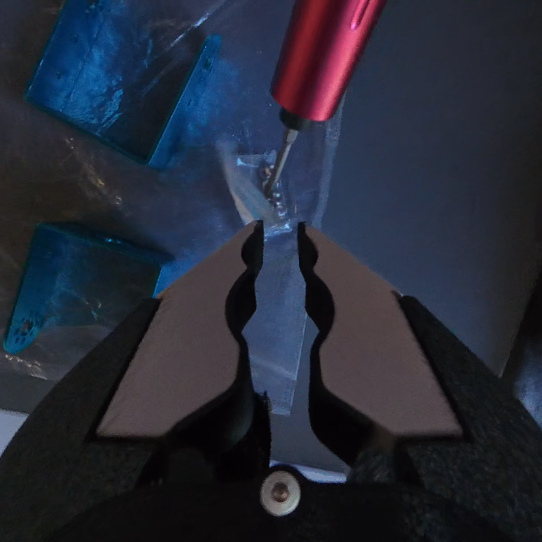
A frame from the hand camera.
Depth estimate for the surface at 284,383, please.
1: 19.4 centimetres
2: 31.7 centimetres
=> 1
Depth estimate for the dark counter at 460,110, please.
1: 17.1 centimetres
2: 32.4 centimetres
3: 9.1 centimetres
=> 1
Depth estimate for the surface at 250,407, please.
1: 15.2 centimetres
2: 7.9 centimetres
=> 2
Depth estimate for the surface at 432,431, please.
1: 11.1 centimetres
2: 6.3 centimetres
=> 2
